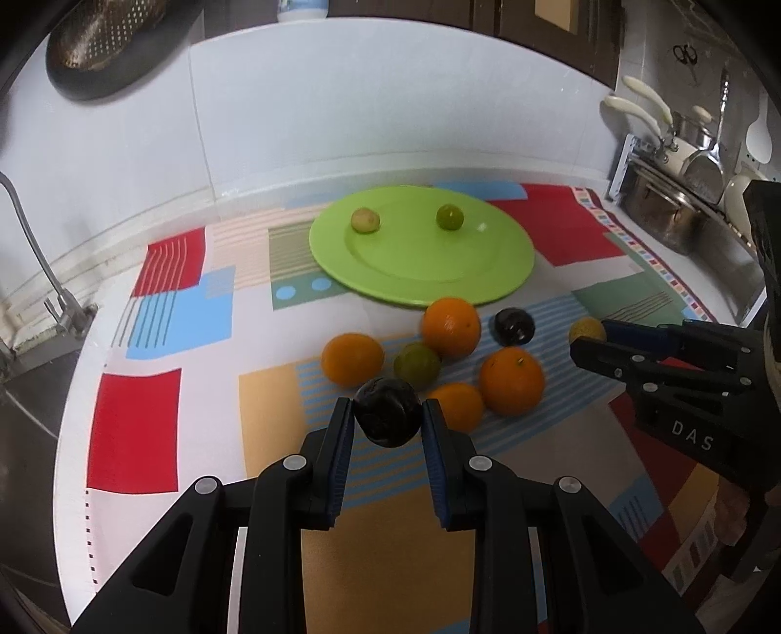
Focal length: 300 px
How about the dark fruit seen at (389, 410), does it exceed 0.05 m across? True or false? False.
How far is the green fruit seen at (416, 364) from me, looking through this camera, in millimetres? I'd say 172 mm.
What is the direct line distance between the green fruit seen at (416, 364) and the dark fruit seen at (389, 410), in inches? approx 2.6 in
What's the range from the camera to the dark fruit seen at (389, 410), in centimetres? Looks like 11.0 cm.
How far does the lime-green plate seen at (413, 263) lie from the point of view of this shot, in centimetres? The lime-green plate seen at (413, 263) sits about 26.6 cm away.
